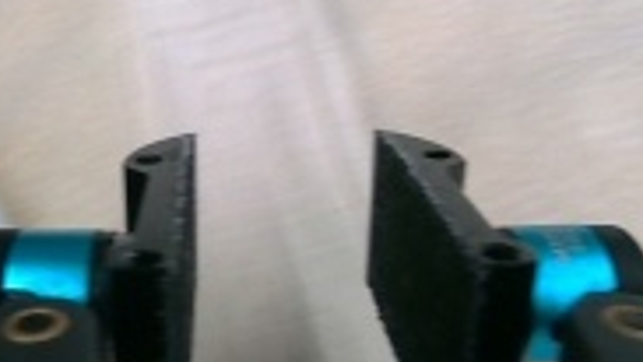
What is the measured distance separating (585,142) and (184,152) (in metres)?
0.085

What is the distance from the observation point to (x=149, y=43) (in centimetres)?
17.0

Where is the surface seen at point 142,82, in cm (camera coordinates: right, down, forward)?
(-4.0, -2.2, 16.4)

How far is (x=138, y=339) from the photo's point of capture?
72 mm

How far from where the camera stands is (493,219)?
14.3cm

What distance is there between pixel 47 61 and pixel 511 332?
0.129 meters

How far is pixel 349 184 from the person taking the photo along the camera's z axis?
0.488ft

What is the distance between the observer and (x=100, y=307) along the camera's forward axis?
0.241ft

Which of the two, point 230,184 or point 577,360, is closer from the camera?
point 577,360

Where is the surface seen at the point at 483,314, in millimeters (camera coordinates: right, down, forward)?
(15, 13, 76)

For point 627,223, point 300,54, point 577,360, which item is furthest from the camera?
point 300,54

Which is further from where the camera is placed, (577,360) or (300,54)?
(300,54)

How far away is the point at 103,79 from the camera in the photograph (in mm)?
165

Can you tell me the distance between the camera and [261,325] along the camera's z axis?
0.134 metres

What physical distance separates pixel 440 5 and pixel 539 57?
0.079 feet

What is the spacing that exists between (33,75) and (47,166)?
0.086ft

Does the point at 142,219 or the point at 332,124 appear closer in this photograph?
the point at 142,219

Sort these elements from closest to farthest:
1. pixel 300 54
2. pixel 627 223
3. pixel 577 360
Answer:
pixel 577 360 → pixel 627 223 → pixel 300 54

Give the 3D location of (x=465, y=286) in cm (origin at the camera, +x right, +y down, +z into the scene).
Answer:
(1.4, 1.0, 7.7)

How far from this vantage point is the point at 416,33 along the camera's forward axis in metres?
0.167

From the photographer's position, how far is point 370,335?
0.436 feet

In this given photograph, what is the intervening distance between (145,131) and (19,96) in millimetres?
32

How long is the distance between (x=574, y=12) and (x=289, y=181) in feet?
0.232
